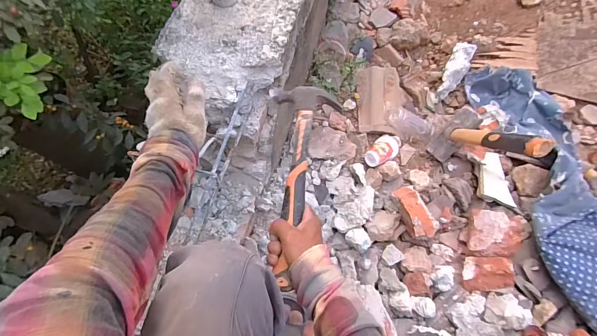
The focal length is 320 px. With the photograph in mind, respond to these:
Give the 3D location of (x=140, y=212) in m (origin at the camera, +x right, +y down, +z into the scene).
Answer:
(-0.168, 0.047, 0.339)

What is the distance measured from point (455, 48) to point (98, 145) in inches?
40.99

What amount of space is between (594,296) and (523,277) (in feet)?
0.395

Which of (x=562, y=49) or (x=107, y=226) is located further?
(x=562, y=49)

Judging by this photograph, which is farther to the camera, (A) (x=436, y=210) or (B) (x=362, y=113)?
(B) (x=362, y=113)

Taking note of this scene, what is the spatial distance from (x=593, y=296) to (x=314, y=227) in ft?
1.981

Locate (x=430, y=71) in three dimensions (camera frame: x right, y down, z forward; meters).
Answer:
(0.403, -0.294, 0.973)

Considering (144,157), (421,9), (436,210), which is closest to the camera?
(144,157)

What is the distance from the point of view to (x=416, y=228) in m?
0.718

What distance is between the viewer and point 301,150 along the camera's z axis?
493mm

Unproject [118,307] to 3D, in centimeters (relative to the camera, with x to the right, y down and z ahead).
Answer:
(-15.5, 12.0, 27.5)

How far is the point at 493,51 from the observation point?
3.115 ft

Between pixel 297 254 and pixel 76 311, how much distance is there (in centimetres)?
23.7

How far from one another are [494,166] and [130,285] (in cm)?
87.0

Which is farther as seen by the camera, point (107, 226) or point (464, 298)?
point (464, 298)

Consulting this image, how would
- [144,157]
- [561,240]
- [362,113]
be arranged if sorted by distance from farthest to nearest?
[362,113]
[561,240]
[144,157]

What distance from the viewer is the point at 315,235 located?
43.6 cm

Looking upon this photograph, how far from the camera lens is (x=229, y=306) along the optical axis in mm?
304

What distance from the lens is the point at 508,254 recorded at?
2.319 ft

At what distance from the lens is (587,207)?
0.690m

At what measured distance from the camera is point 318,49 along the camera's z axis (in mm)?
908

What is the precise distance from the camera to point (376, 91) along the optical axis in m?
0.895

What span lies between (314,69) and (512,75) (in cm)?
53.5
